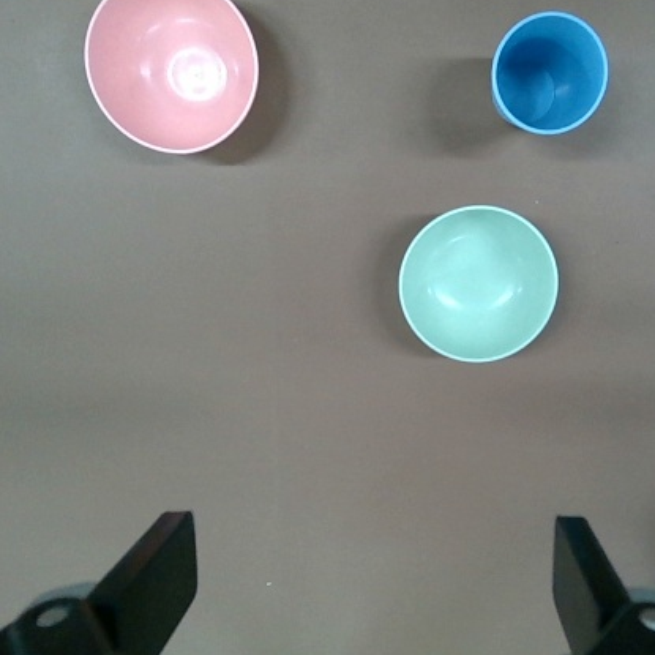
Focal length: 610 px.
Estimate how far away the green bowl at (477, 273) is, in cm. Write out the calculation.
True size ≈ 13.6 cm
Edge pixels: (479, 205), (479, 362)
Apparent size = 362 − 205 = 157 px
Distance = focal length × true size / apparent size = 610 × 13.6 / 157 = 52.8 cm
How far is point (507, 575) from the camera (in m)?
0.641
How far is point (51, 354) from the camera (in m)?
0.581
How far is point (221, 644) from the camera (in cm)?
65.5
